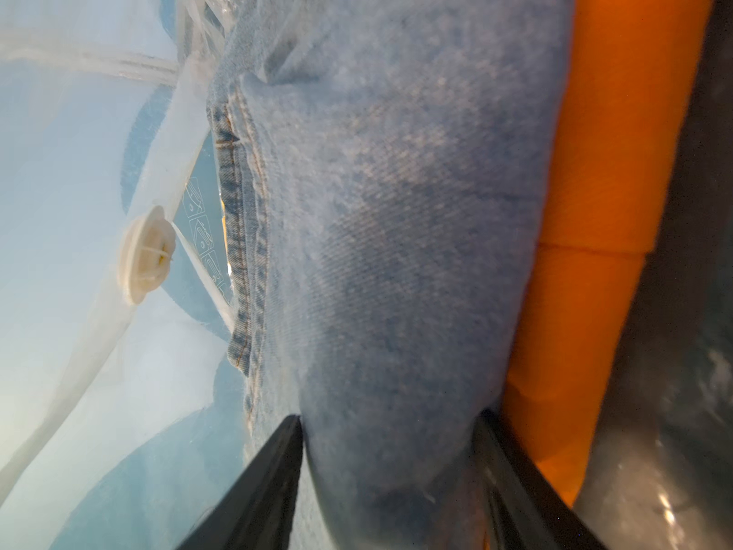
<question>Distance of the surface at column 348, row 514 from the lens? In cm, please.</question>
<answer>about 8.9 centimeters</answer>
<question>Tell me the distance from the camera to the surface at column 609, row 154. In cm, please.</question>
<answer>about 5.9 centimeters</answer>
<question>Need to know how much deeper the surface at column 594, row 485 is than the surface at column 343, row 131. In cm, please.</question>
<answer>about 2.4 centimeters</answer>
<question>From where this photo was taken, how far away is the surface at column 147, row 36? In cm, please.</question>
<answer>about 53.6 centimeters</answer>
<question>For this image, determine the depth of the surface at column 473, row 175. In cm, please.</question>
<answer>about 6.1 centimeters</answer>
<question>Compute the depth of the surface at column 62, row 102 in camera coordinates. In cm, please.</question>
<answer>about 55.6 centimeters</answer>
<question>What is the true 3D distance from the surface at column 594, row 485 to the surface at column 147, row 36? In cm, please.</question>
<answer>about 77.1 centimeters</answer>
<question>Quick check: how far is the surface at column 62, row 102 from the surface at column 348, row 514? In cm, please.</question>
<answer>about 78.6 centimeters</answer>
